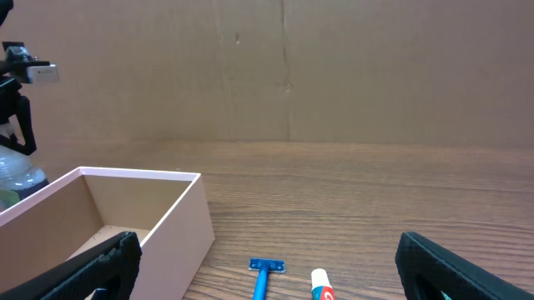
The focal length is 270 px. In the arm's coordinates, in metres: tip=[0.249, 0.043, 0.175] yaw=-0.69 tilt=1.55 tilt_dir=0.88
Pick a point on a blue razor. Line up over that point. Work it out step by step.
Blue razor: pixel (265, 266)
Going straight down, the gripper lands: below the picture
Error right in the picture ≈ -0.013 m
Error up in the picture ≈ 0.150 m
Picture right, in the arm's axes = (cos(yaw), sin(yaw)) = (cos(-0.69), sin(-0.69)) = (0.771, -0.637)
Picture up, in the arm's axes = (-sin(yaw), cos(yaw)) = (0.637, 0.771)
Move = error right × picture right + error up × picture up = -0.013 × (0.771, -0.637) + 0.150 × (0.637, 0.771) = (0.086, 0.124) m
New position = tip + move = (0.249, 0.043) + (0.086, 0.124) = (0.335, 0.167) m
Distance to move = √(0.086² + 0.124²) = 0.151 m
Lined up before moving (within 0.02 m)? 0.151 ≥ 0.02, so no
